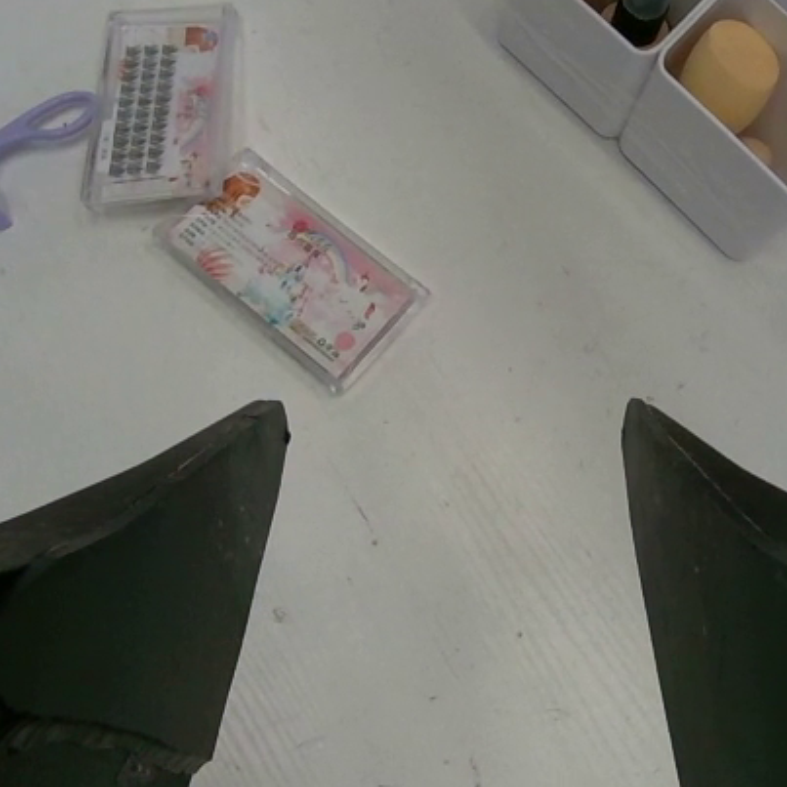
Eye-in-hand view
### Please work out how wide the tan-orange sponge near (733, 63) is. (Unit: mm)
39

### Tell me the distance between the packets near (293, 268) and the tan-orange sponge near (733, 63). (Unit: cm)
21.3

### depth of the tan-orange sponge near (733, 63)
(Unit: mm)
325

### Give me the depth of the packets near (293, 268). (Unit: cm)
34.9

